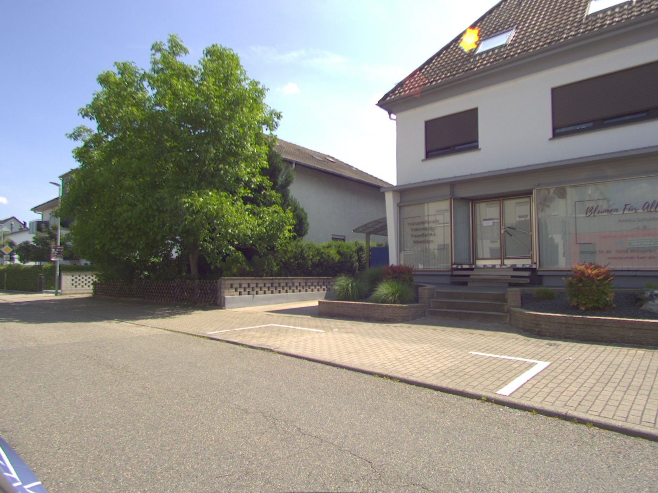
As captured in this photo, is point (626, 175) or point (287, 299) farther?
point (287, 299)

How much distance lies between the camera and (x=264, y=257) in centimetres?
1853

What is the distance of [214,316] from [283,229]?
16.6 ft

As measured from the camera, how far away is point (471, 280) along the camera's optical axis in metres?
11.9

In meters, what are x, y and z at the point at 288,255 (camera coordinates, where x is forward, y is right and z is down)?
(16.01, -1.60, 0.34)

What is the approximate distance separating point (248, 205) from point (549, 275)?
445 inches

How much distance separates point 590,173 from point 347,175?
545 inches

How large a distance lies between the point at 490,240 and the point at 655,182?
14.5 ft

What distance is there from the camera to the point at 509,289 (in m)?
9.33

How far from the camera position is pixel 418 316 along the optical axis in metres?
9.61

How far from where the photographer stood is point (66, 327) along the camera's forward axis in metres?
9.53

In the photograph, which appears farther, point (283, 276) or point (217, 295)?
point (283, 276)

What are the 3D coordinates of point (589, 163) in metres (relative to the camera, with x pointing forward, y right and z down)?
(11.00, 6.95, -2.15)

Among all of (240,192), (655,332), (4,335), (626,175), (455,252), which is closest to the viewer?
(655,332)

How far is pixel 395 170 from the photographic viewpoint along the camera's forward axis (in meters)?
15.4

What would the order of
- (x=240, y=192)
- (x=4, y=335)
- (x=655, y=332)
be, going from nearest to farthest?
(x=655, y=332) < (x=4, y=335) < (x=240, y=192)

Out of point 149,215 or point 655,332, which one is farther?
point 149,215

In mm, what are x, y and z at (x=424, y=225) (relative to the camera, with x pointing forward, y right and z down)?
(13854, 3207, -699)

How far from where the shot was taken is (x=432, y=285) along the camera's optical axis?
11.3 meters

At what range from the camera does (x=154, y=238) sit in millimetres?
14292

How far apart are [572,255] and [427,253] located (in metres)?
4.19

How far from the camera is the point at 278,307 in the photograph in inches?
556

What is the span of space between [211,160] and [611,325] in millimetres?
12199
